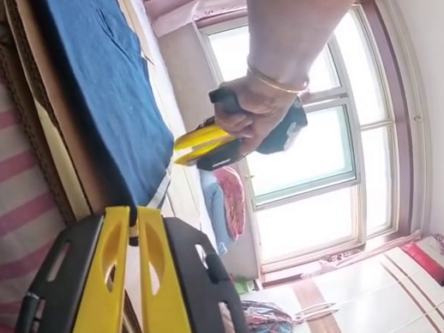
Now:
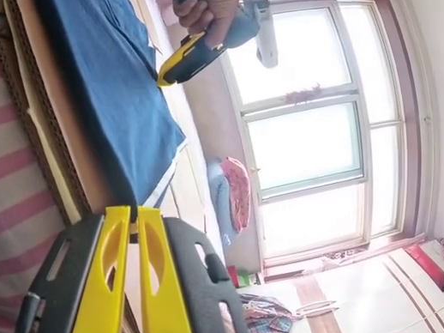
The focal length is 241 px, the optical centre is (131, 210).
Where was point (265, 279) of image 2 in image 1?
[263, 285]
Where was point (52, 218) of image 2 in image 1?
[53, 220]
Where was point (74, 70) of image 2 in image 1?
[72, 76]
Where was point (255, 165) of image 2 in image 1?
[249, 172]
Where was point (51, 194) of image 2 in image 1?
[52, 196]
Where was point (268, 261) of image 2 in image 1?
[265, 267]
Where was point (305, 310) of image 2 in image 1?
[305, 313]
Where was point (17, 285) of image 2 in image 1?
[18, 289]
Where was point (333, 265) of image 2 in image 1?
[330, 268]
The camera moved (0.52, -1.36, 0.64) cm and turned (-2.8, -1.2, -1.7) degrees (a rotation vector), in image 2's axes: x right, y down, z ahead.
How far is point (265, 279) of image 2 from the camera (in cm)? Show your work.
In image 1: (263, 285)
Lens distortion: too large to triangulate
Estimated depth ~ 336.2 cm
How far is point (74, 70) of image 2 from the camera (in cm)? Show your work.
In image 1: (72, 76)
Lens distortion: too large to triangulate
Estimated depth ~ 22.6 cm
